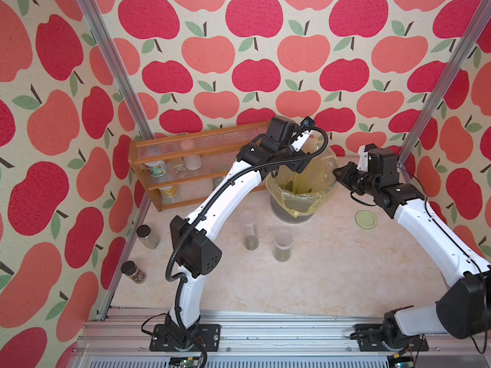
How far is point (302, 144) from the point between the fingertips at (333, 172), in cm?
18.5
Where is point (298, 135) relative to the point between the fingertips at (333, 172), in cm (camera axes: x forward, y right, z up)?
-13.9, -13.3, 9.2
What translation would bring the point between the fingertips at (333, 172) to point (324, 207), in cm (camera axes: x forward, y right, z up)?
22.8, 2.3, -13.7
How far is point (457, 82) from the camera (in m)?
0.899
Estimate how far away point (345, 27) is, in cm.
85.3
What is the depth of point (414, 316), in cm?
58.6
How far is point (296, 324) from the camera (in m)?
0.786
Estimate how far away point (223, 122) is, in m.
1.125
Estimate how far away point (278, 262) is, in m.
0.907
